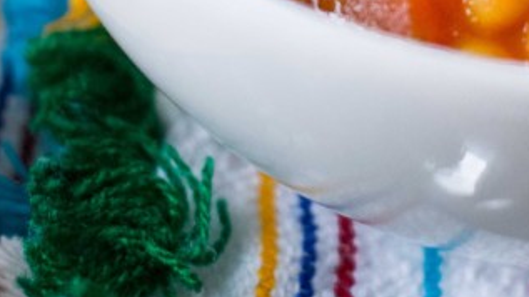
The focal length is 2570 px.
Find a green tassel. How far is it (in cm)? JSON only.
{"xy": [120, 226], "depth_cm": 30.4}
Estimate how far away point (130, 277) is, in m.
0.301
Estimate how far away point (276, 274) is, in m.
0.306
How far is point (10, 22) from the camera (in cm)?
33.5
